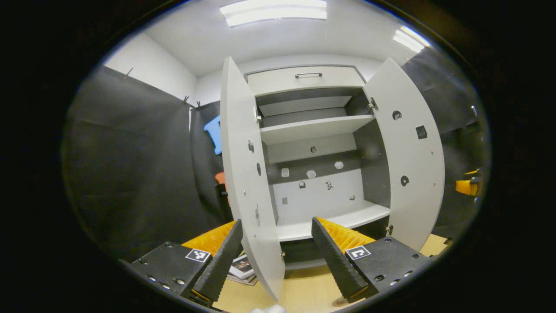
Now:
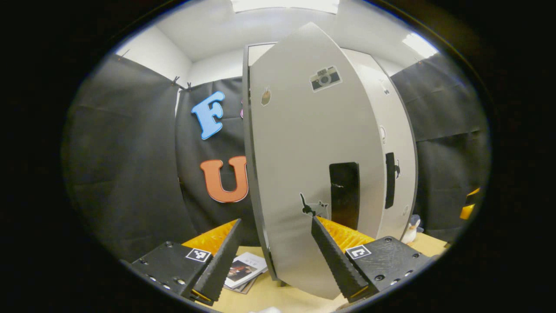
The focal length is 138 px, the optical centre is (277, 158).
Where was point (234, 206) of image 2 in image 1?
hidden
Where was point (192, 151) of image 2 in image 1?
[207, 164]
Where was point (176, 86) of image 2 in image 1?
[187, 105]
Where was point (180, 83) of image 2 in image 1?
[190, 102]
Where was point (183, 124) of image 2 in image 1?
[197, 140]
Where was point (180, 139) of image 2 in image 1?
[195, 154]
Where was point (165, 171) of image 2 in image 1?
[184, 183]
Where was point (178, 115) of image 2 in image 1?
[192, 133]
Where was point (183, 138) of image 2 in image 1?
[198, 153]
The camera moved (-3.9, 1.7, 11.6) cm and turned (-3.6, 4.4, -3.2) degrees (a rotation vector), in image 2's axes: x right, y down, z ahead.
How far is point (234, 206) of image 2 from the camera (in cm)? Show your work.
In image 1: hidden, so can't triangulate
Estimated depth ~ 79.6 cm
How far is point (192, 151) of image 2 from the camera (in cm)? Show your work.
In image 1: (207, 164)
Lens distortion: too large to triangulate
Estimated depth ~ 77.7 cm
